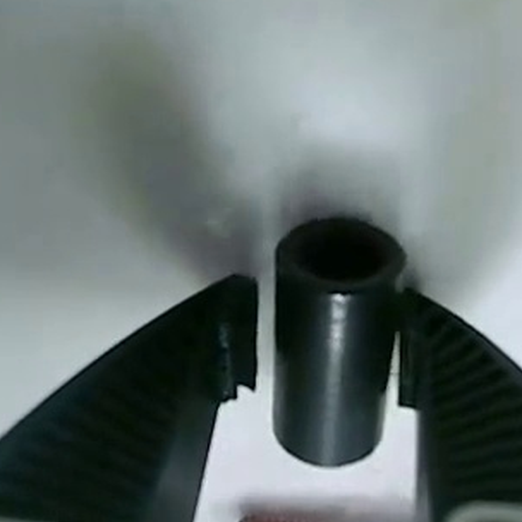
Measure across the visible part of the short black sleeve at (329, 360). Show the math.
Real span ≈ 4.4 cm
Endpoints: (318, 466), (344, 219)
Apparent span = √((344 − 318)² + (466 − 219)²) = 248 px
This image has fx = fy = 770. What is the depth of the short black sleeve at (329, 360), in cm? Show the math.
Distance = focal length × real span ÷ apparent span = 770 × 4.4 ÷ 248 = 13.7 cm
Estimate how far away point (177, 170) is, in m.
0.141
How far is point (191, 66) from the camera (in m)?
0.129
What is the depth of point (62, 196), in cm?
14.5
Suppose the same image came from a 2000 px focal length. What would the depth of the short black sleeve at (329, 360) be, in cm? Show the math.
Distance = focal length × real span ÷ apparent span = 2000 × 4.4 ÷ 248 = 35.5 cm
